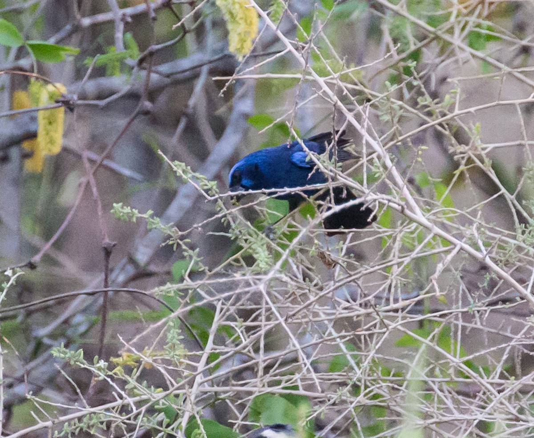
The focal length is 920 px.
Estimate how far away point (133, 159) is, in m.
0.968
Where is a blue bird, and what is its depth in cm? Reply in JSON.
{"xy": [300, 175], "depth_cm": 83.6}
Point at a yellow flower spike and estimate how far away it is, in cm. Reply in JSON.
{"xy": [30, 144], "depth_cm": 91.2}
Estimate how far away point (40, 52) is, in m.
0.724
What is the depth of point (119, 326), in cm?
89.6
